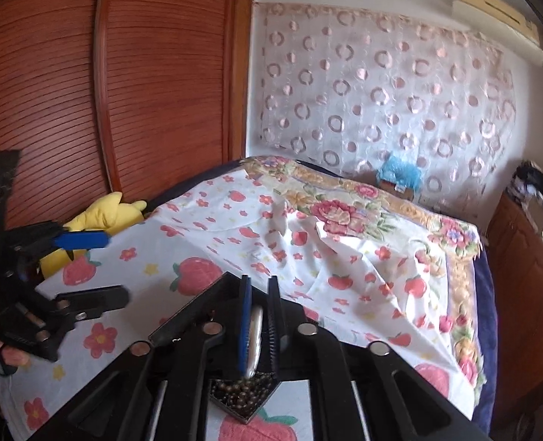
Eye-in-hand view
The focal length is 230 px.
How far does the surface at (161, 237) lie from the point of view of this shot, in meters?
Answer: 0.402 m
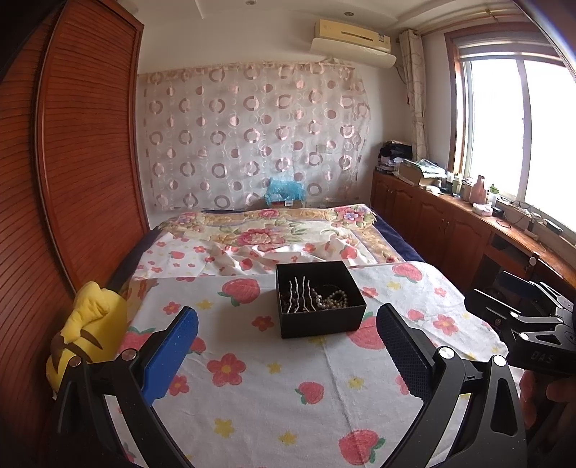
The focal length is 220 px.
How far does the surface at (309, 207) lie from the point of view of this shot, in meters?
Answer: 2.260 m
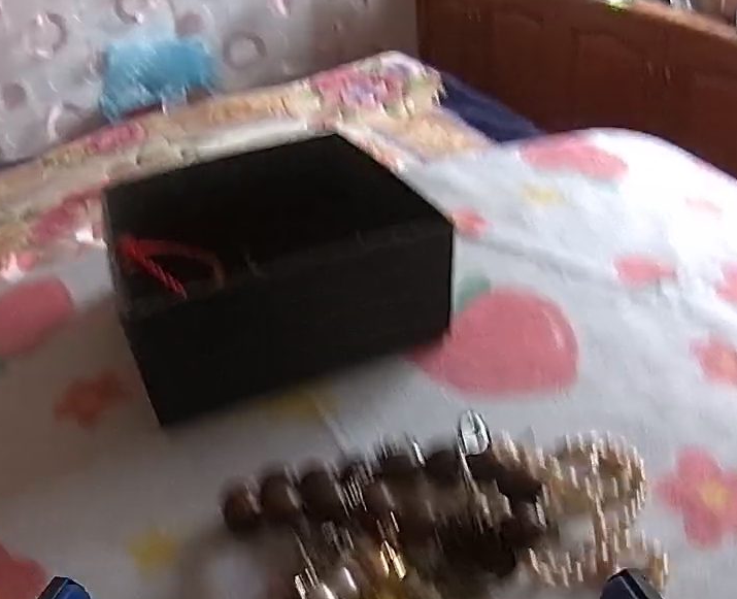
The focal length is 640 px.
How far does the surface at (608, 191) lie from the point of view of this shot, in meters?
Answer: 0.390 m
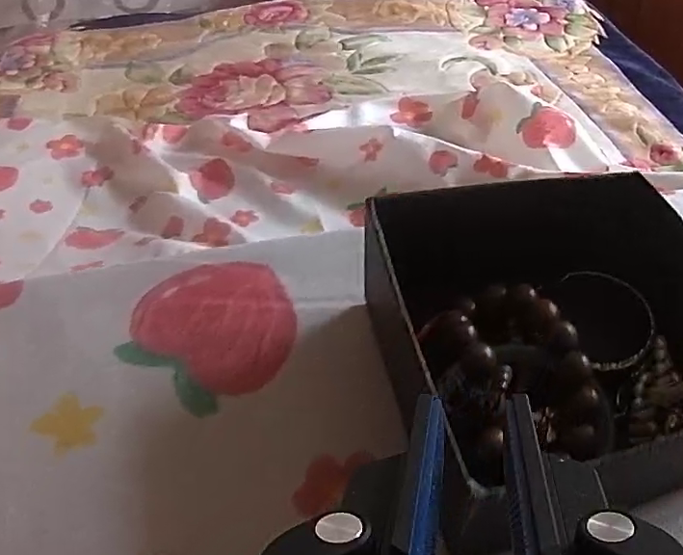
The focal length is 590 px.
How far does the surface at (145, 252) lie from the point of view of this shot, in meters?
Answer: 0.586 m
